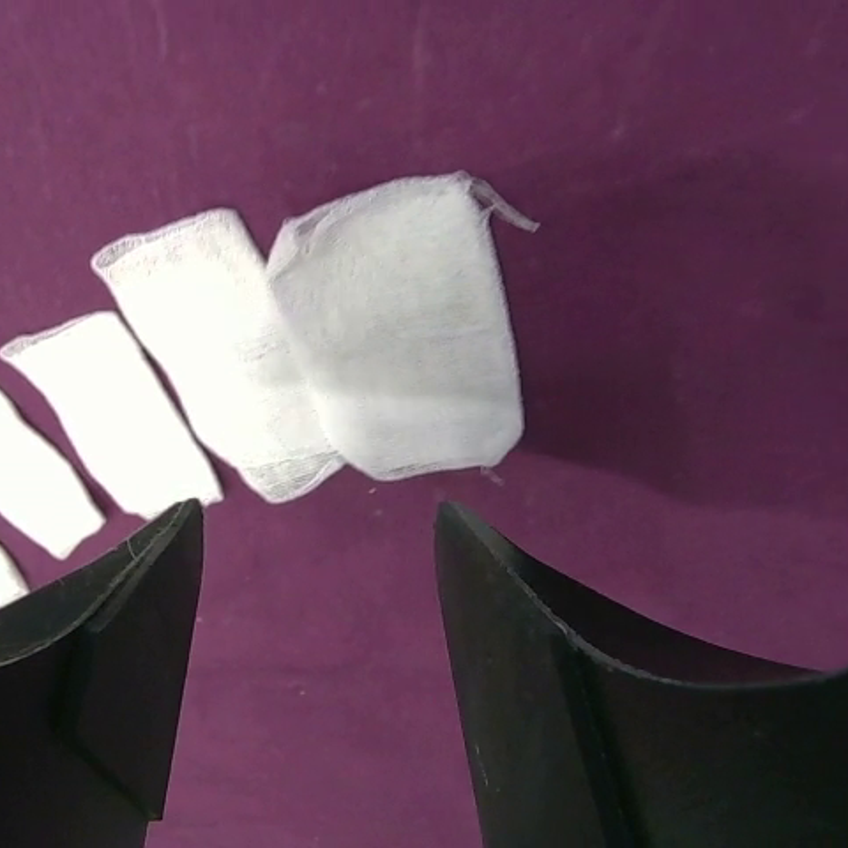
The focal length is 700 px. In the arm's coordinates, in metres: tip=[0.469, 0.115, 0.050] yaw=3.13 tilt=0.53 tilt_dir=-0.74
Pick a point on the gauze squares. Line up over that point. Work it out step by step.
Gauze squares: pixel (327, 352)
Where the gripper would land: (370, 445)
Gap right in the image ≈ -0.010 m
Gap up in the image ≈ 0.025 m
Image right, in the arm's axes = (cos(yaw), sin(yaw)) = (cos(3.13), sin(3.13)) = (-1.000, 0.012)
Image up, in the arm's axes = (-sin(yaw), cos(yaw)) = (-0.012, -1.000)
Move = gap right × image right + gap up × image up = -0.010 × (-1.000, 0.012) + 0.025 × (-0.012, -1.000) = (0.010, -0.025) m
Target = tip + move = (0.469, 0.115) + (0.010, -0.025) = (0.479, 0.090) m
Length of the move = √(0.010² + (-0.025)²) = 0.027 m
Lined up to begin with (within 0.02 m)? 0.027 ≥ 0.02, so no
